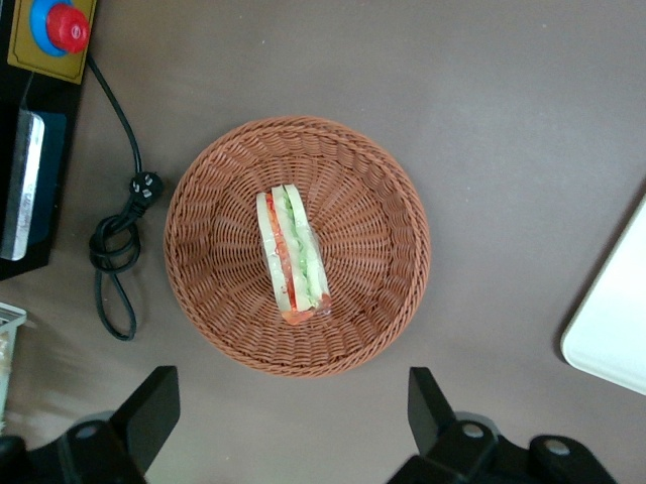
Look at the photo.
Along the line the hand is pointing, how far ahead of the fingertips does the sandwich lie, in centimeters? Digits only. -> 22.9
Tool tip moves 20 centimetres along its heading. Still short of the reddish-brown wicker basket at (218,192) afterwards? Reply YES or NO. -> YES.
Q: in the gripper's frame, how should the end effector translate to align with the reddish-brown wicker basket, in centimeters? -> 11.1 to the left and 6.7 up
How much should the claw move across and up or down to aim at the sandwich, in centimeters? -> 2.0 to the left and 0.8 up
